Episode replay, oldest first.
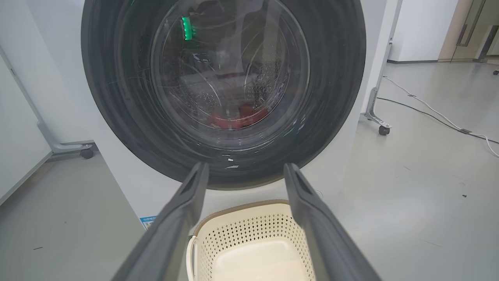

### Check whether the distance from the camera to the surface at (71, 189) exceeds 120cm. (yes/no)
No.

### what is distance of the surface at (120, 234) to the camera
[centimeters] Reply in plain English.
57.0cm.

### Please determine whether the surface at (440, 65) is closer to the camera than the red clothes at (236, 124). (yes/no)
No.

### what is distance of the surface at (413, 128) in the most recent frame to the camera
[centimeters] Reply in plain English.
Close to 106.8cm.

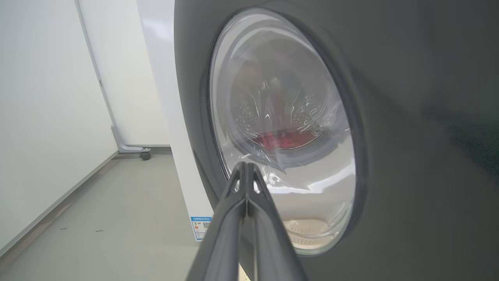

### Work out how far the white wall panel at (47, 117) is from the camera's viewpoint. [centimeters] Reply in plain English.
About 73.5cm.

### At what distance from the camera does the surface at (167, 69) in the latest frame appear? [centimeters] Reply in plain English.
36.6cm from the camera.

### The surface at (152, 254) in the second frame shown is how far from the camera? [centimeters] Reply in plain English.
56.9cm from the camera.

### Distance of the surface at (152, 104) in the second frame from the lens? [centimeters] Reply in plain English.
The camera is 95.6cm from the surface at (152, 104) in the second frame.

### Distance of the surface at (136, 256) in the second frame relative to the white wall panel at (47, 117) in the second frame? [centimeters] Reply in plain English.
Estimated: 66.2cm.

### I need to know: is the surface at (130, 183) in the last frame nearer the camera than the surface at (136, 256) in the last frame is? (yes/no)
No.

